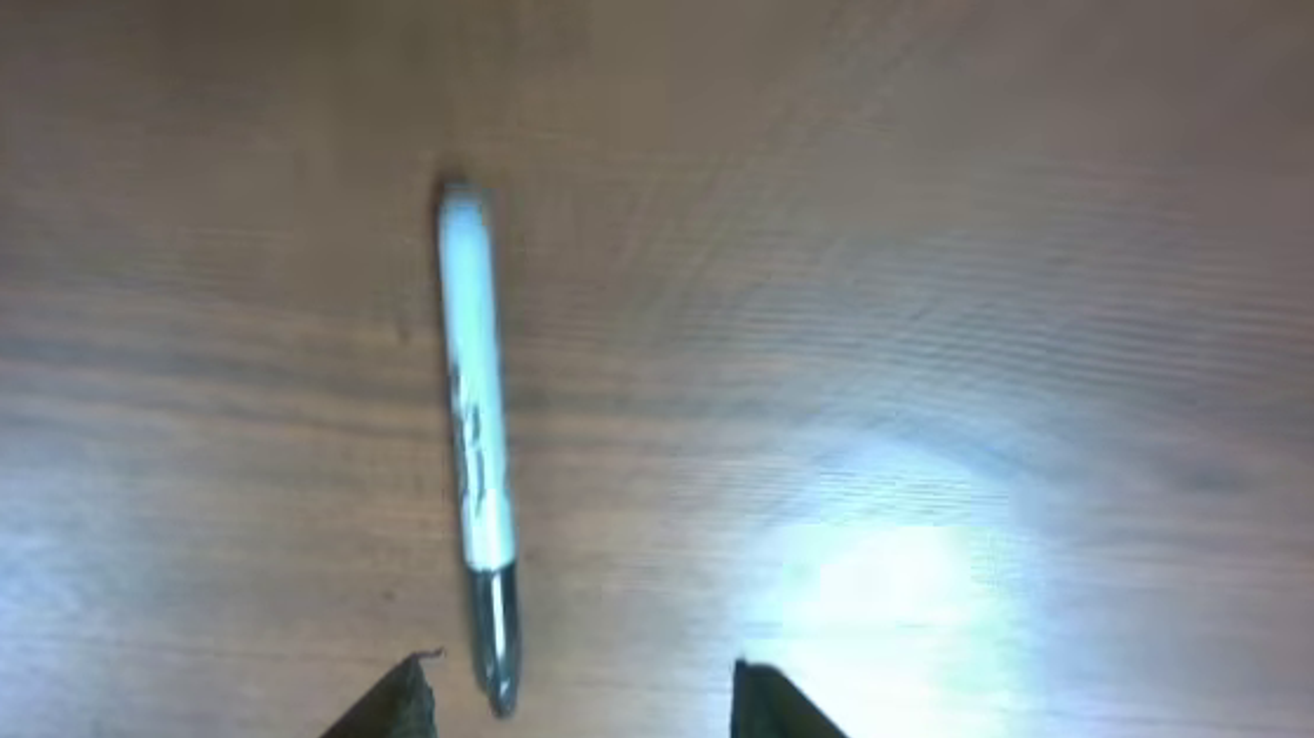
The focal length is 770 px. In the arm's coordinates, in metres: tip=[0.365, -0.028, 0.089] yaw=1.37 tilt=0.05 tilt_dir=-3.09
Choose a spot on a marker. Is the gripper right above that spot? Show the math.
Marker: pixel (466, 269)
Going straight down, the gripper lands at: (594, 413)
Gap right in the image ≈ -0.028 m
Gap up in the image ≈ 0.036 m
Image right, in the arm's axes = (cos(yaw), sin(yaw)) = (cos(1.37), sin(1.37)) = (0.199, 0.980)
Image up, in the arm's axes = (-sin(yaw), cos(yaw)) = (-0.980, 0.199)
Move = gap right × image right + gap up × image up = -0.028 × (0.199, 0.980) + 0.036 × (-0.980, 0.199) = (-0.041, -0.020) m
Target = tip + move = (0.365, -0.028) + (-0.041, -0.020) = (0.324, -0.048) m
Length of the move = √((-0.041)² + (-0.020)²) = 0.046 m
Lined up (within 0.02 m)? 0.046 ≥ 0.02, so no
